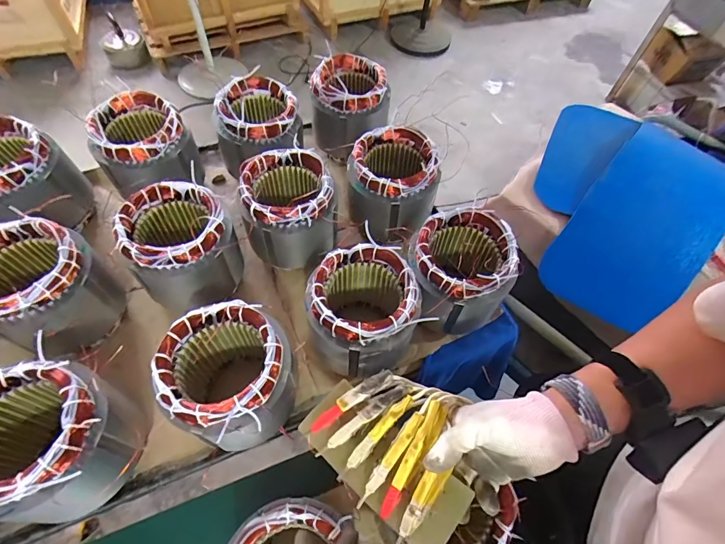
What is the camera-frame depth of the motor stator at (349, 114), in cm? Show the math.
Edges: (343, 53), (343, 163)
Real size parallel to the image plane ~ 22.3 cm
Apparent size = 163 - 53 = 110 px
Focal length ~ 390 px
Depth = focal length * real size / apparent size = 390 * 22.3 / 110 = 79.1 cm
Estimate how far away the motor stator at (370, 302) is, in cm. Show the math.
Edges: (360, 242), (360, 379)
Real size parallel to the image plane ~ 19.6 cm
Apparent size = 379 - 242 = 137 px
Depth = focal length * real size / apparent size = 390 * 19.6 / 137 = 55.8 cm
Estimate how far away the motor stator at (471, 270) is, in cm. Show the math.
Edges: (463, 206), (463, 335)
Real size parallel to the image plane ~ 19.2 cm
Apparent size = 335 - 206 = 129 px
Depth = focal length * real size / apparent size = 390 * 19.2 / 129 = 58.0 cm
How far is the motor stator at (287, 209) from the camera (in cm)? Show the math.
Edges: (286, 149), (286, 270)
Real size parallel to the image plane ~ 19.7 cm
Apparent size = 270 - 149 = 121 px
Depth = focal length * real size / apparent size = 390 * 19.7 / 121 = 63.5 cm
